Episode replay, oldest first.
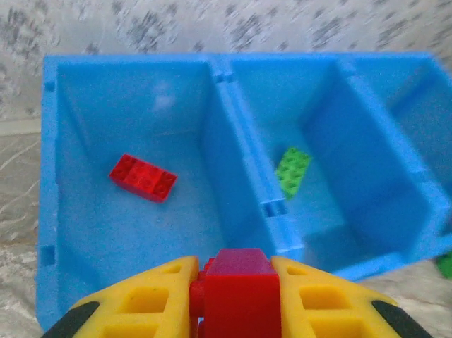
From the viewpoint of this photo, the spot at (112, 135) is 0.32m away.
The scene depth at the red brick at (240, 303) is 0.06m.
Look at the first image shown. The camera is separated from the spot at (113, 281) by 0.25m.
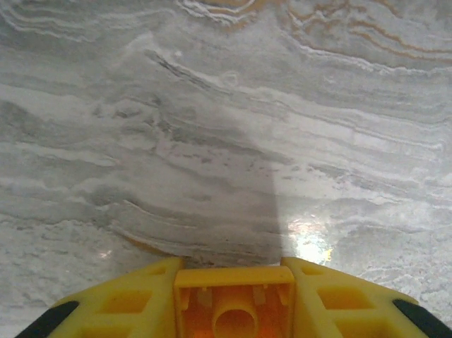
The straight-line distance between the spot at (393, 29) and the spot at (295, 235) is 0.08m.
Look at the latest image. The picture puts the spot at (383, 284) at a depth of 0.11m.
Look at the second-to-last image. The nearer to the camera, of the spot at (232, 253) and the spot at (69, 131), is the spot at (232, 253).
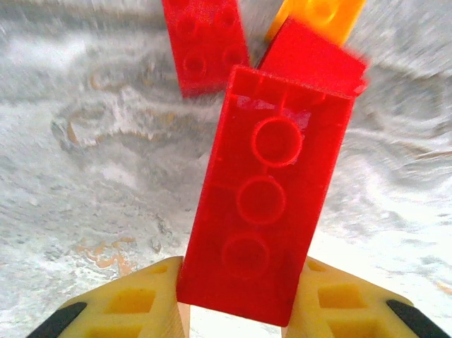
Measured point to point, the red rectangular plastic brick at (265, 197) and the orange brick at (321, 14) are 0.09m apart.
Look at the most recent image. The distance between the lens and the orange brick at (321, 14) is 0.12m.
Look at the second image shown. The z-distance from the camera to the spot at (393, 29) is 0.09m.
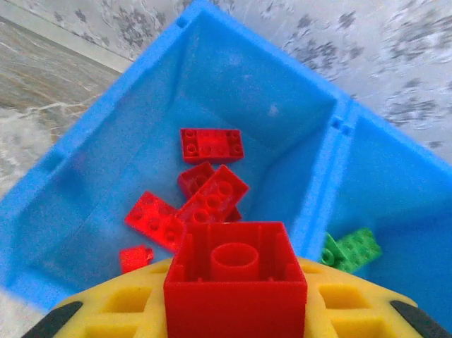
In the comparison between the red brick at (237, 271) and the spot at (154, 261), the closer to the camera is the red brick at (237, 271).
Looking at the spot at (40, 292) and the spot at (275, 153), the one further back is the spot at (275, 153).
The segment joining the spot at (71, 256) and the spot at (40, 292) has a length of 0.06m.
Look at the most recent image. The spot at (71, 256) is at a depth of 0.22m.
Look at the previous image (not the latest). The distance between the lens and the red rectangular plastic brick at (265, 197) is 0.07m.
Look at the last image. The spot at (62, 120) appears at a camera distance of 0.26m.
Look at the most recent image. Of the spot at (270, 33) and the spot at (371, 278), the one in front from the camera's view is the spot at (270, 33).
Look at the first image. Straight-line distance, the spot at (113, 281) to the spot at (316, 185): 0.26m.
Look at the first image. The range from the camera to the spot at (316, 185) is 0.36m.
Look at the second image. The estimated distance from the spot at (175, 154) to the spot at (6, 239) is 0.06m.
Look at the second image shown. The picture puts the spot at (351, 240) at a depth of 0.10m.
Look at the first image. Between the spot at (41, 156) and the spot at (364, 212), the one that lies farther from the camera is the spot at (364, 212).
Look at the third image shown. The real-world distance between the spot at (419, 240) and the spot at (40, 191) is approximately 0.20m.
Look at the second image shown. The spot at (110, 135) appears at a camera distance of 0.08m.
